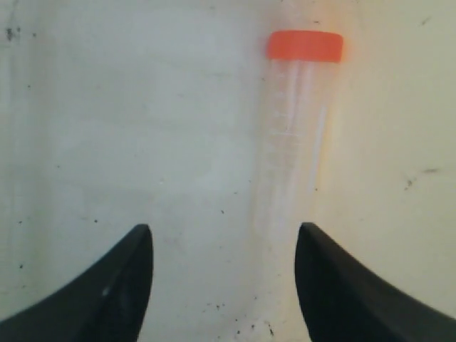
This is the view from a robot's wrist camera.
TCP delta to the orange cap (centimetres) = 3 right; 6 up; 7 forward
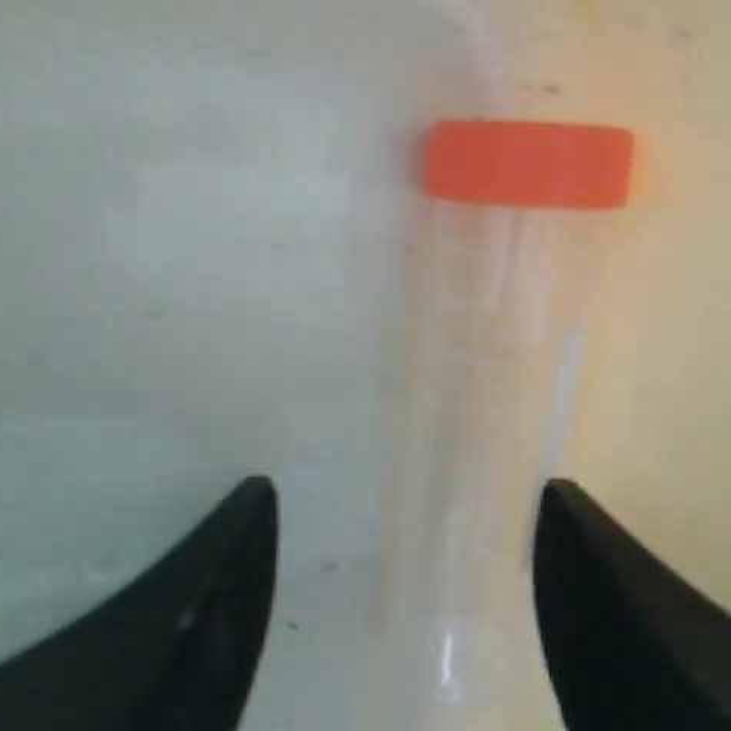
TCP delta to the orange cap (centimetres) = 1 right; 6 up; 1 forward
